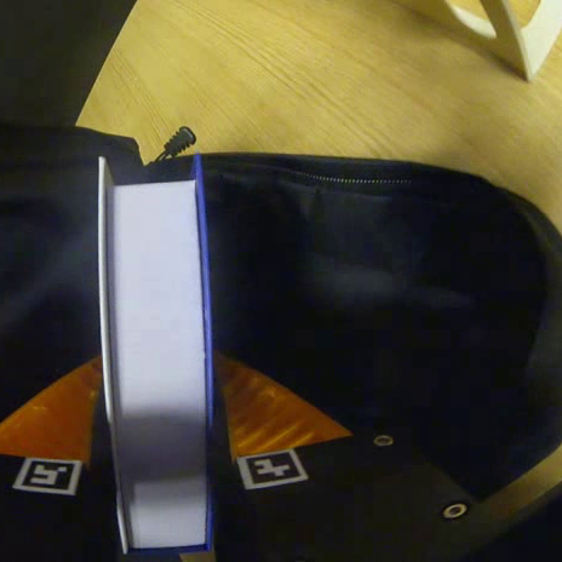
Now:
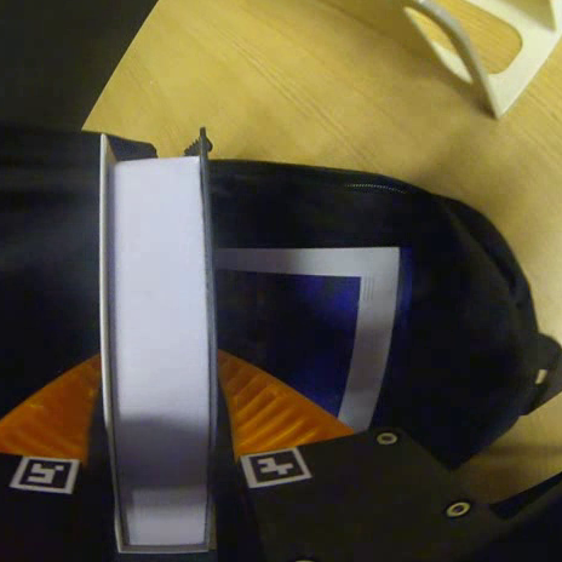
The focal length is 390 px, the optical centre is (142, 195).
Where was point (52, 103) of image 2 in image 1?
[38, 106]
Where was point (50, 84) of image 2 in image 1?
[32, 87]
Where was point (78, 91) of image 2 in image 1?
[64, 94]
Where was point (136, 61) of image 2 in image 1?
[120, 58]
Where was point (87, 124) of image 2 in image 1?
[76, 128]
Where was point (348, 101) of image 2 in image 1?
[351, 76]
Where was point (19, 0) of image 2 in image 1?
out of view
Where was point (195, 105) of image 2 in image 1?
[182, 97]
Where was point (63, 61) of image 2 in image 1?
[43, 62]
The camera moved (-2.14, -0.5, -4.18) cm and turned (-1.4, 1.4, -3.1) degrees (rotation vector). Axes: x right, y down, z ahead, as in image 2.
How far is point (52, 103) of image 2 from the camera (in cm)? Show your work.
In image 1: (38, 106)
Lens distortion: too large to triangulate
Depth by eye ≈ 60.1 cm
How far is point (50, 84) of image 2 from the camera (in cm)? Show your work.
In image 1: (32, 87)
Lens distortion: too large to triangulate
Depth by eye ≈ 56.5 cm
